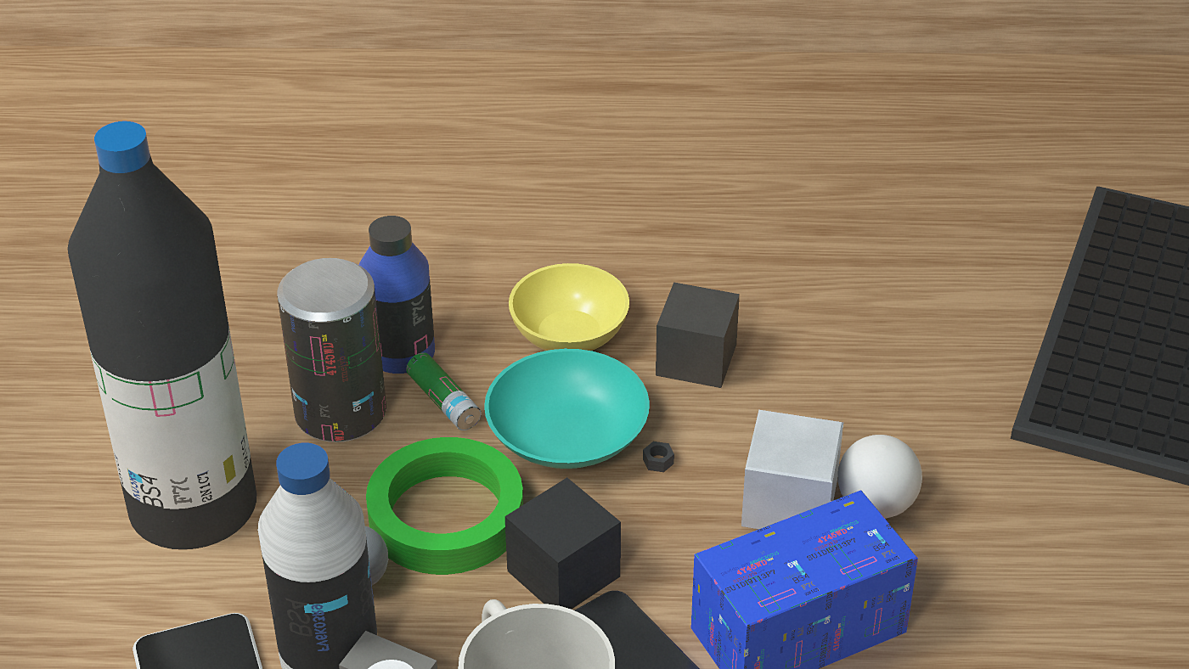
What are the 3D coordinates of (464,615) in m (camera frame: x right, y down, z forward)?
(-0.084, 0.183, 1.308)

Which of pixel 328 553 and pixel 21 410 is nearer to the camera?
pixel 328 553

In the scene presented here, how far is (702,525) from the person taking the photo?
1366mm

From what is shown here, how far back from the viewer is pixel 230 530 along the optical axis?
135.8 cm

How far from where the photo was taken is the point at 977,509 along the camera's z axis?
1377mm

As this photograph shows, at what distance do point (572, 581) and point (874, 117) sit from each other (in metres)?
0.603

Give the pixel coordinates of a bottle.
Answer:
(315, 563)

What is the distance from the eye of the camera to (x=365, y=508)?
137.9 centimetres

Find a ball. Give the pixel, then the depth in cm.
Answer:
(881, 473), 133.3 cm

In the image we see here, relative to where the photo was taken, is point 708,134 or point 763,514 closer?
point 763,514

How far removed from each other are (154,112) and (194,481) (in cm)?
51.9

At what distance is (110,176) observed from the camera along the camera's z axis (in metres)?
1.179

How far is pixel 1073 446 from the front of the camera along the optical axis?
4.618ft

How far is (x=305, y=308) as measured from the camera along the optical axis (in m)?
1.350

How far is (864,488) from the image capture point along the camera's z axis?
4.387ft

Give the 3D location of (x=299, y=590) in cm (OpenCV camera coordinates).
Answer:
(-17.6, 15.3, 119.8)

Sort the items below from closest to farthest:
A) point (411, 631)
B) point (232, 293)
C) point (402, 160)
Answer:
1. point (411, 631)
2. point (232, 293)
3. point (402, 160)

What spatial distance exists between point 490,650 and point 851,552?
237 mm

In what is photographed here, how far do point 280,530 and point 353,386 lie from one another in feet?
0.741
